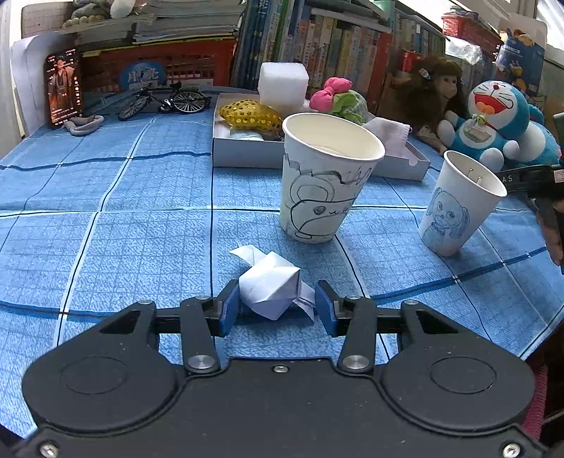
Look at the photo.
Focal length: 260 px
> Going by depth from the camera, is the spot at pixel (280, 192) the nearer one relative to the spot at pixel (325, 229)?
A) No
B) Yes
A
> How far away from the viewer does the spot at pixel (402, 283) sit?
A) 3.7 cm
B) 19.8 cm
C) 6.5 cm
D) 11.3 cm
B
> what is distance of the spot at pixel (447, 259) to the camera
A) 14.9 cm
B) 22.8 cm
B
